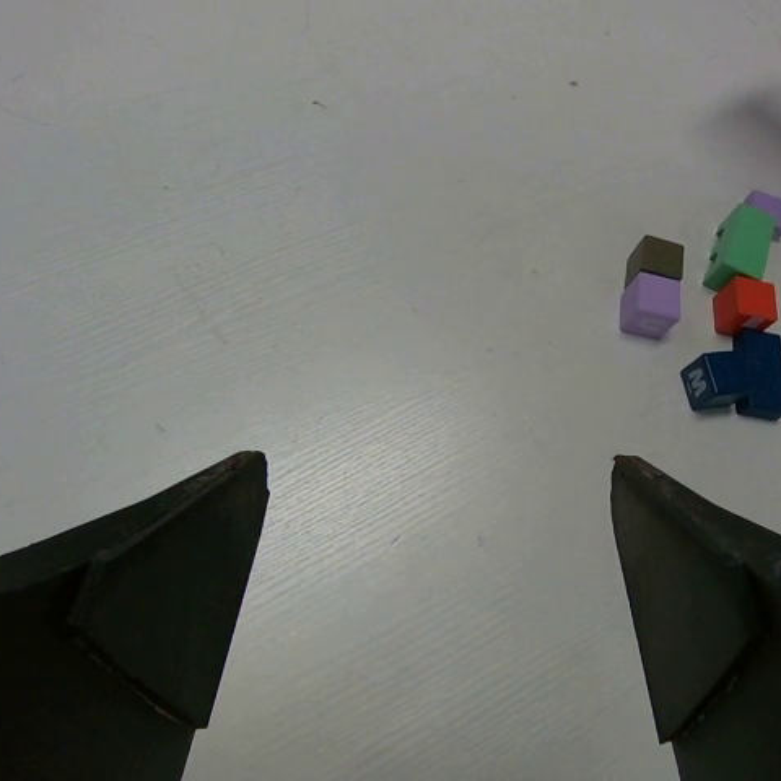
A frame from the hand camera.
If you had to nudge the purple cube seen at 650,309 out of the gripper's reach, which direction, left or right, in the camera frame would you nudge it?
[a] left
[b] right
[b] right
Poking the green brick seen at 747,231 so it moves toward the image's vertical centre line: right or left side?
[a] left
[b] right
[b] right
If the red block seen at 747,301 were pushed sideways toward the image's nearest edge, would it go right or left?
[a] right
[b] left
[a] right
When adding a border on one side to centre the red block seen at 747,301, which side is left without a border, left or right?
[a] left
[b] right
[a] left
